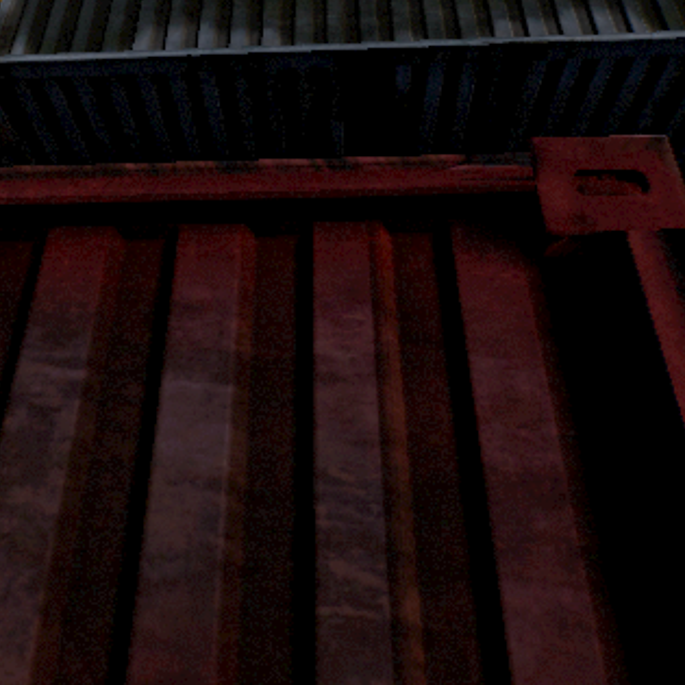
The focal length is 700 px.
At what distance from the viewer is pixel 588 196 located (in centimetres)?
143

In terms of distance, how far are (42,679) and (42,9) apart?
686 centimetres

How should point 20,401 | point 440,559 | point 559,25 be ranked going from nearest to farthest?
point 440,559 < point 20,401 < point 559,25

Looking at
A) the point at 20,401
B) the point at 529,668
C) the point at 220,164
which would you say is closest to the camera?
the point at 529,668

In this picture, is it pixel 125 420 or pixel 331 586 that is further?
pixel 125 420

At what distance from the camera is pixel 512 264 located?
1482 millimetres

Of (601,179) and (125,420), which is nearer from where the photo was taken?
(125,420)

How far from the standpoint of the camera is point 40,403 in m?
1.32

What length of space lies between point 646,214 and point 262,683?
1.10 meters

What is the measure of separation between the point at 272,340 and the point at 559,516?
0.61m

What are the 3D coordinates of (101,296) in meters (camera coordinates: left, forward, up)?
(0.51, 1.43, 0.10)

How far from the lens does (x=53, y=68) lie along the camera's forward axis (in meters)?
5.87

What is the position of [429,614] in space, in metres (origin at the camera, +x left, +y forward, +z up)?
(-0.13, 1.21, -0.43)

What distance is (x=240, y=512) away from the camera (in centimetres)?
126

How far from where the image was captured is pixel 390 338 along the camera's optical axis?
140 centimetres

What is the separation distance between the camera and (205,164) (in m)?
1.45

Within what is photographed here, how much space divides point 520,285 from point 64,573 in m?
1.02

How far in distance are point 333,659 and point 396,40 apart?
19.4 ft

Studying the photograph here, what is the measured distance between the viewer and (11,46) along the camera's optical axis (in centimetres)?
602

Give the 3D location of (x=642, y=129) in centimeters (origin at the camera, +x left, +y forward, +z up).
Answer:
(-293, 696, 213)

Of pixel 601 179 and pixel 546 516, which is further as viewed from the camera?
pixel 601 179

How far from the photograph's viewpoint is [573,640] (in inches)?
46.4

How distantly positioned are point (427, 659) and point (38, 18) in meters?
6.95
